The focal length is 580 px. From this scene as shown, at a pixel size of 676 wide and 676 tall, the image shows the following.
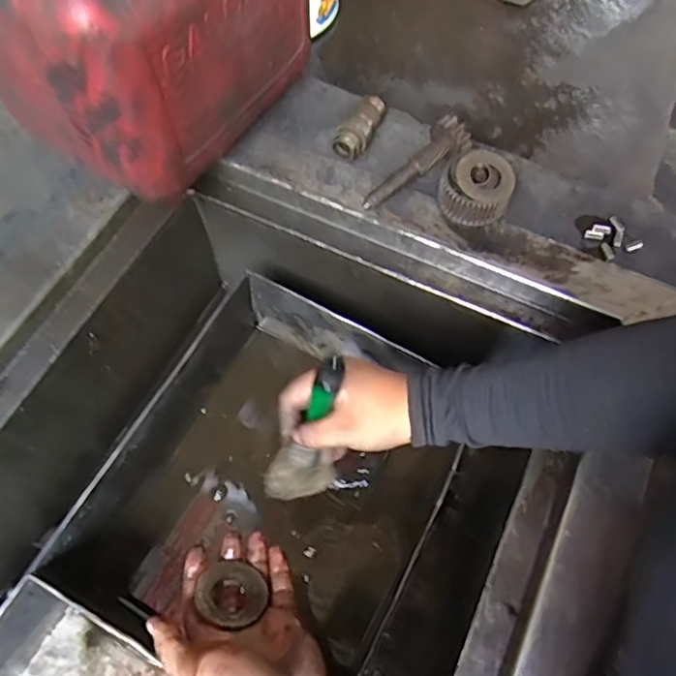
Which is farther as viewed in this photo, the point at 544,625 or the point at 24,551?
the point at 24,551

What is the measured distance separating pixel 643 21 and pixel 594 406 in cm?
72.3

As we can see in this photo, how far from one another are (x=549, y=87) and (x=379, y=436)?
597mm

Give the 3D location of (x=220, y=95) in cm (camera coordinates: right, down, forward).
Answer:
(-9.5, -19.6, 47.0)

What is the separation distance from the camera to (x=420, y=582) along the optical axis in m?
0.570

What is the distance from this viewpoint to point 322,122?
1.851 feet

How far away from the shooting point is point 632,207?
1.712 ft

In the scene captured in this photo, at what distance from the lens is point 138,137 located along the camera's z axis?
429 mm

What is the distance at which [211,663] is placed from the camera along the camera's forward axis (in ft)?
1.099

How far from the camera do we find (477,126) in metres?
0.755

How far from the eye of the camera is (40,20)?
14.00 inches

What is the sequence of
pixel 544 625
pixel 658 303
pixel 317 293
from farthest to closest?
1. pixel 317 293
2. pixel 658 303
3. pixel 544 625

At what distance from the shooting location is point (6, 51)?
0.404 metres

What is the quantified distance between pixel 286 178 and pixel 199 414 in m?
0.266

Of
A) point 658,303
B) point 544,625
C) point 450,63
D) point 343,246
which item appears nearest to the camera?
point 544,625

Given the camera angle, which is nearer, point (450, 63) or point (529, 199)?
point (529, 199)

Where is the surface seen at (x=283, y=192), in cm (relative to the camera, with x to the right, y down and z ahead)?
(-5.1, -13.6, 54.1)

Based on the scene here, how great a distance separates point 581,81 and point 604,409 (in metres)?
0.581

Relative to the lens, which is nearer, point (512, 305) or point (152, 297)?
point (512, 305)

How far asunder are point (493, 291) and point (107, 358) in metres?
0.366

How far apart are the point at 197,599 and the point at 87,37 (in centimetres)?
36.7

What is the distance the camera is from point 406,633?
0.548 m

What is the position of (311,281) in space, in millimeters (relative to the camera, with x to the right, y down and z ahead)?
(-28, -59, 610)
